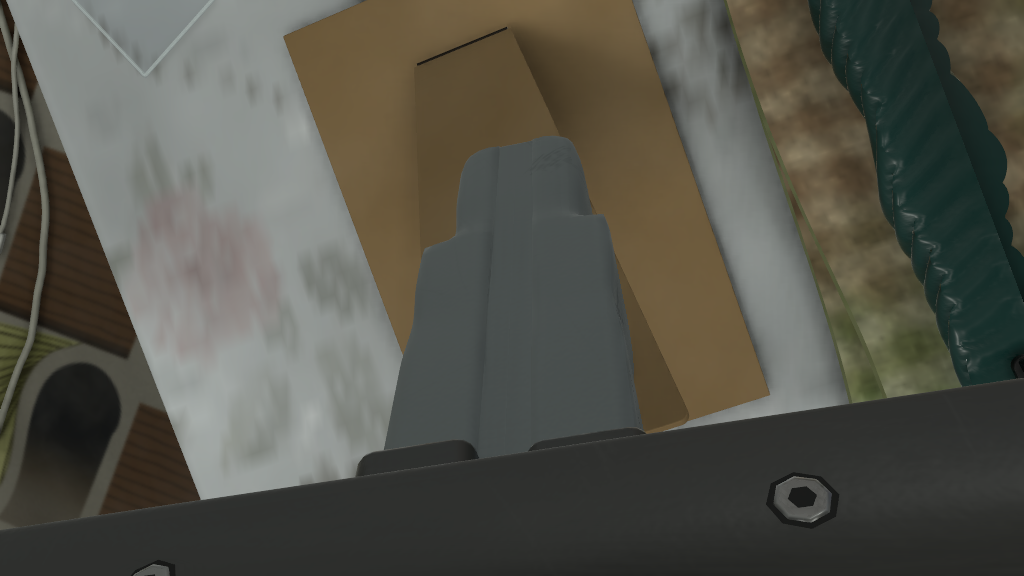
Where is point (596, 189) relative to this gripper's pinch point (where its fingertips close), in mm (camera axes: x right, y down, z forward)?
(22, -12, 96)

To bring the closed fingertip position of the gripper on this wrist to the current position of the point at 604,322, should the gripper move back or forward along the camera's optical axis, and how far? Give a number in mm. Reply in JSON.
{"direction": "back", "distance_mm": 52}

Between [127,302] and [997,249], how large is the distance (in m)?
0.258

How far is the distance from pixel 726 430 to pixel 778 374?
0.197m

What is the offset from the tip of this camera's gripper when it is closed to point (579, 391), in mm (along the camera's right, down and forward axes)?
(4, 29, -61)

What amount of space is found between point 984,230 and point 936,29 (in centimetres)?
5.2

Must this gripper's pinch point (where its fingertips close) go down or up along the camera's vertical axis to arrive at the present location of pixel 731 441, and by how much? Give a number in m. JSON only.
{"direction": "down", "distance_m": 0.030}

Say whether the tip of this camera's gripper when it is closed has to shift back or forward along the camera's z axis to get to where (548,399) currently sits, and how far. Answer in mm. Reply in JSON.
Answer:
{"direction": "back", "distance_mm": 62}

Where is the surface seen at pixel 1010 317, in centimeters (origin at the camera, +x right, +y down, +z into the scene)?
(12.6, 0.7, 21.1)

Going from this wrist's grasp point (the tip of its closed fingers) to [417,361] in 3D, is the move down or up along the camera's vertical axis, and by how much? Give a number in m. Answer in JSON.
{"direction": "down", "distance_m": 0.027}

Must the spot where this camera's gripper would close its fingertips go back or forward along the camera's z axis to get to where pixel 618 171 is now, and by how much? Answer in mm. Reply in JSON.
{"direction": "forward", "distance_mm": 95}

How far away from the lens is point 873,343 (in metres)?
0.233

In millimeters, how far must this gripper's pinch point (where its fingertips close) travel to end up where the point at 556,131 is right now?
68

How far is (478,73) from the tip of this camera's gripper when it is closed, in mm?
97

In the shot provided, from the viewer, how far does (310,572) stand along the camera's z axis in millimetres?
63

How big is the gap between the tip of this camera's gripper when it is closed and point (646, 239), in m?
0.103

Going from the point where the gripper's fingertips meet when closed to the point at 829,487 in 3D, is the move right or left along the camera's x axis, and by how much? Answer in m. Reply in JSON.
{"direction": "right", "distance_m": 0.019}

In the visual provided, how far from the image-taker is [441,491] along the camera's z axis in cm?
6.7

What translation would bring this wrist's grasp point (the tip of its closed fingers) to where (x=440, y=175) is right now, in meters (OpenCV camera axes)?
(-0.022, -0.012, 0.069)

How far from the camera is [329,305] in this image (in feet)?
0.875
